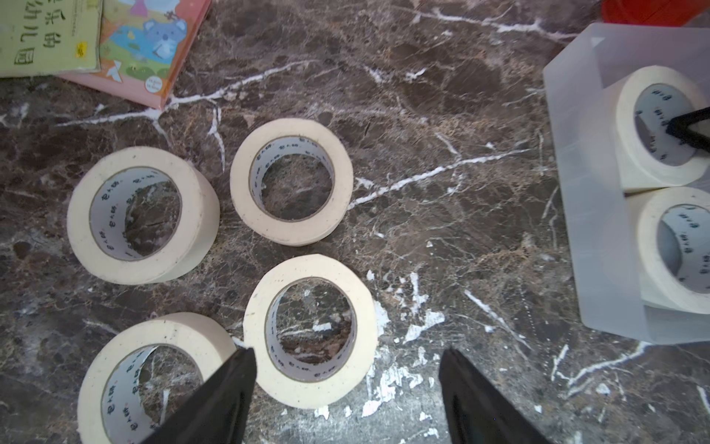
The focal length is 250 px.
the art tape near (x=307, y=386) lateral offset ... Left: 3 centimetres.
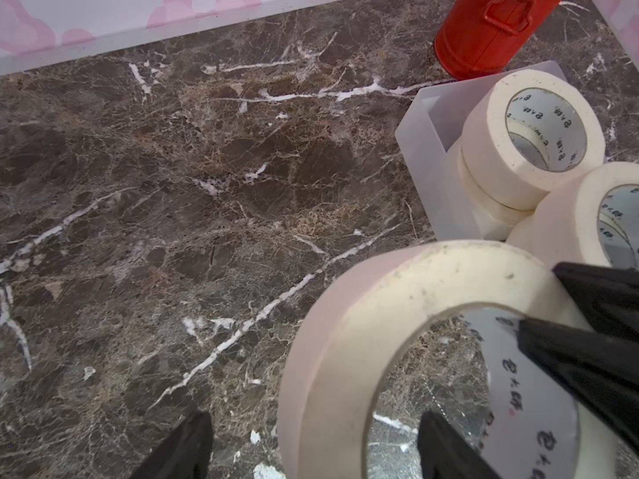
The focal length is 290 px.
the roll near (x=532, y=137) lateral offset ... Right: 22 centimetres.
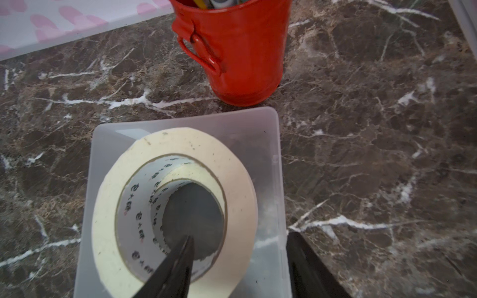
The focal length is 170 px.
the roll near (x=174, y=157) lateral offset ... Left: 5 centimetres.
